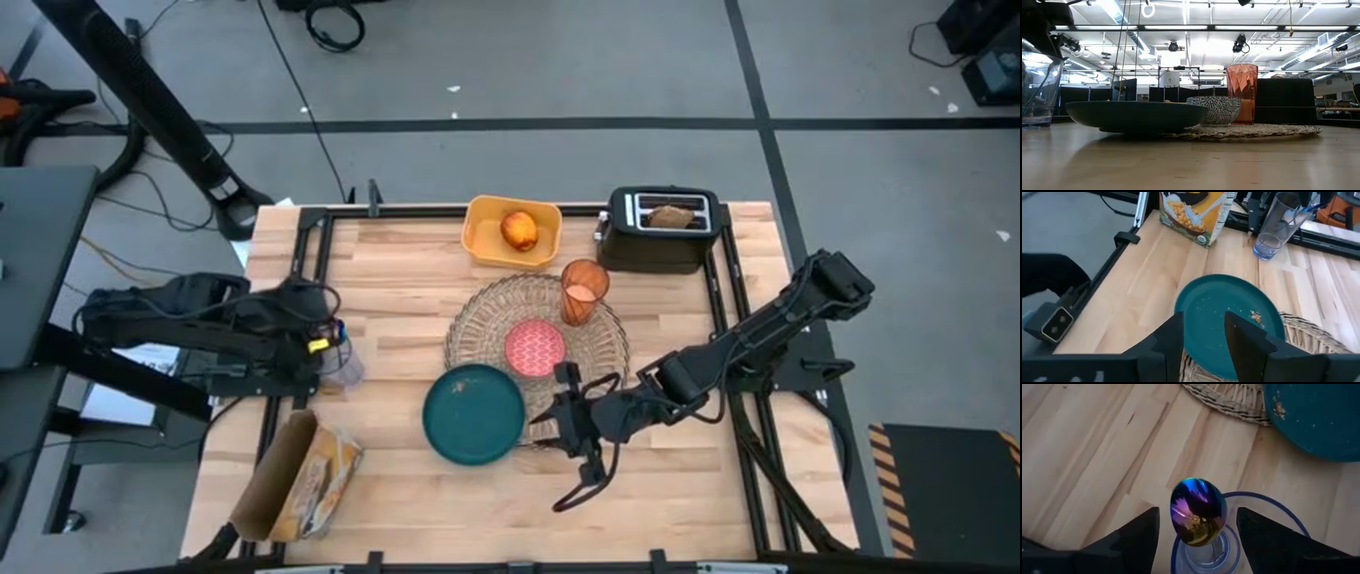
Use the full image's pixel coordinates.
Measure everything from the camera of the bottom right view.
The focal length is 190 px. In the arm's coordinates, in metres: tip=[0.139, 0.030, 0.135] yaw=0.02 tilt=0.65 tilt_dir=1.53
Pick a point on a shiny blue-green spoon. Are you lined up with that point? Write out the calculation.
Shiny blue-green spoon: at (1197, 511)
Going straight down, the gripper lands at: (1201, 517)
Gap right in the image ~ -0.002 m
Gap up in the image ~ 0.004 m
Image right, in the arm's axes = (cos(yaw), sin(yaw)) = (cos(0.02), sin(0.02)) = (1.000, 0.020)
Image up, in the arm's axes = (-sin(yaw), cos(yaw)) = (-0.020, 1.000)
Move = gap right * image right + gap up * image up = -0.002 * (1.000, 0.020) + 0.004 * (-0.020, 1.000) = (-0.002, 0.004) m
Target = tip + move = (0.139, 0.030) + (-0.002, 0.004) = (0.137, 0.034) m
Length of the move = sqrt((-0.002)**2 + 0.004**2) = 0.004 m
Lined up (within 0.02 m)? 0.004 < 0.02, so yes
